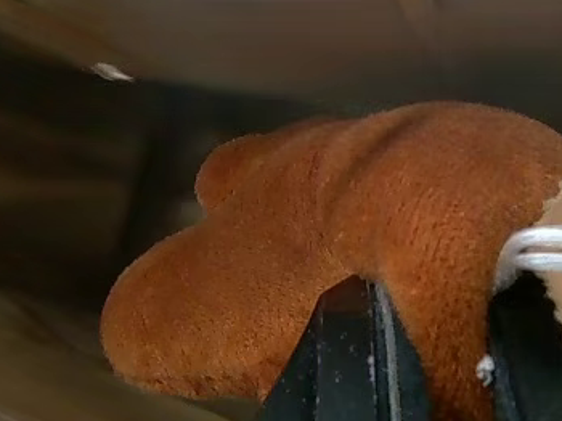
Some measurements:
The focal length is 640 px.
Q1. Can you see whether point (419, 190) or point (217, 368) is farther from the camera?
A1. Point (217, 368) sits farther back.

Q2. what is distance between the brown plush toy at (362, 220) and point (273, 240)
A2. I get 27 millimeters.

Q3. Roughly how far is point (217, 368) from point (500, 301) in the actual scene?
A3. I get 60 millimeters.

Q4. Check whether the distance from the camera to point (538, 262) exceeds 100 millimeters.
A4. no

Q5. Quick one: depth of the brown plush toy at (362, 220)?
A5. It's roughly 87 millimeters from the lens.

